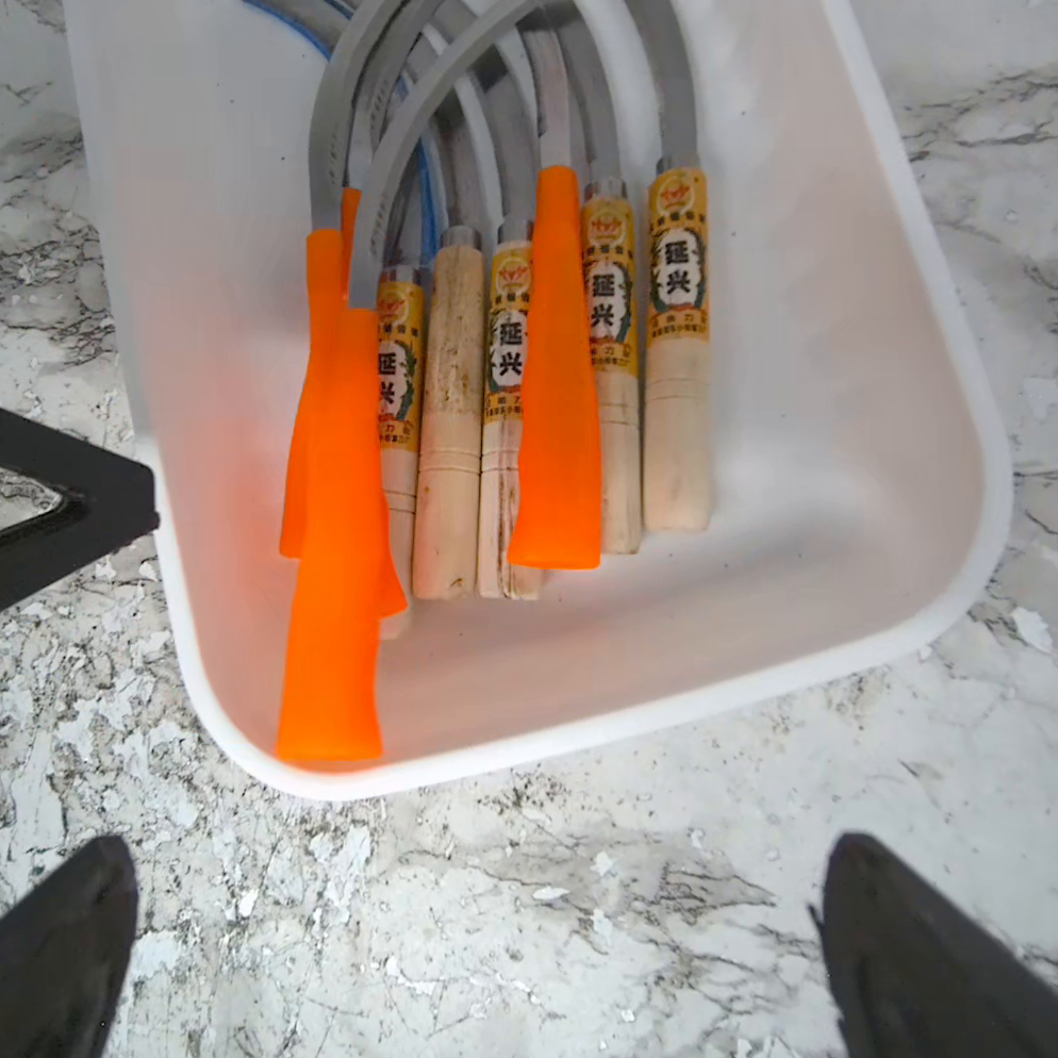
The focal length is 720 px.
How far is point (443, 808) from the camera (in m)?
0.276
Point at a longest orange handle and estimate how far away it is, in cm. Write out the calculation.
Pixel: (330, 615)
Endpoints: (328, 760), (354, 310)
Size in pixels = √((354 - 328)² + (760 - 310)²) = 451 px
Actual size ≈ 15.1 cm
Distance from the camera = focal length · actual size / size in pixels = 720 · 15.1 / 451 = 24.1 cm
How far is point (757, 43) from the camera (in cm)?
26.9
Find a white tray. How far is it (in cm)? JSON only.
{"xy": [829, 413], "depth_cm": 27.3}
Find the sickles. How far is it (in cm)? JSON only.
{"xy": [497, 358], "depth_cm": 27.0}
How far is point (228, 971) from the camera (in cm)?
27.9
